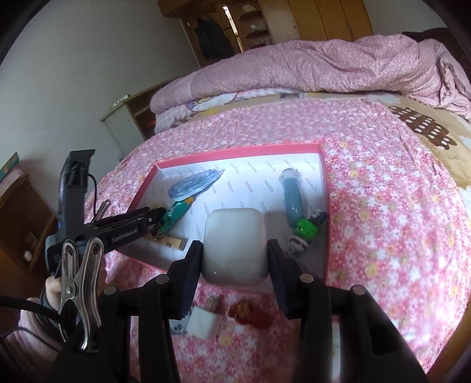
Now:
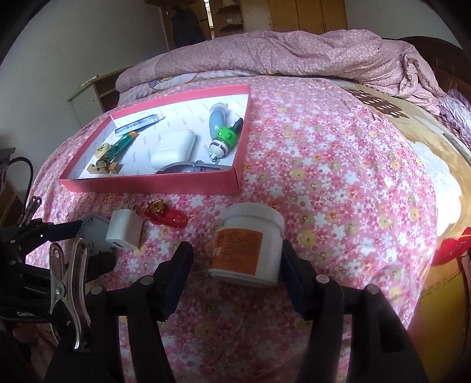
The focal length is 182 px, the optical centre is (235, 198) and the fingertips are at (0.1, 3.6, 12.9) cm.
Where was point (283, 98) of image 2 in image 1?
[351, 153]
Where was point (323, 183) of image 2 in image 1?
[391, 280]
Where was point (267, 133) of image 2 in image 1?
[344, 215]
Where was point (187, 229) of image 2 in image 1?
[272, 328]
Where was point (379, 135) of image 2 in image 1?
[440, 201]
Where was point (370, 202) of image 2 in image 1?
[423, 297]
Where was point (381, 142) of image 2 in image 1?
[442, 210]
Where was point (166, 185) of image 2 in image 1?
[251, 290]
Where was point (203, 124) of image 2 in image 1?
[273, 194]
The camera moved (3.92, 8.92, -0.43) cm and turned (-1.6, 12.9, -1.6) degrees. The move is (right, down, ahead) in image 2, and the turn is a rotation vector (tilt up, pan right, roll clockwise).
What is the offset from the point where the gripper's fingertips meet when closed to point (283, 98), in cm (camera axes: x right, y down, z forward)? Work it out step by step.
Same point in image 1: (351, 153)
Lens distortion: too large to triangulate
Estimated depth: about 24.7 cm
Right of the camera: about 7.5 cm
Down from the camera: about -15.6 cm
Offset = (right, down, depth) - fingertips = (7.5, -15.6, 24.7) - (0.1, 3.6, 12.9) = (7.4, -19.2, 11.8) cm
Between the fingers? no
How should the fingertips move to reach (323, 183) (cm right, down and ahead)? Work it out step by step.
Same point in image 1: (391, 280)
Lens distortion: too large to triangulate
Estimated depth: about 14.4 cm
Right of the camera: about 7.6 cm
Down from the camera: about -1.2 cm
Offset = (right, down, depth) - fingertips = (7.6, -1.2, 14.4) - (0.1, 3.6, 12.9) = (7.5, -4.8, 1.5) cm
Between the fingers? no
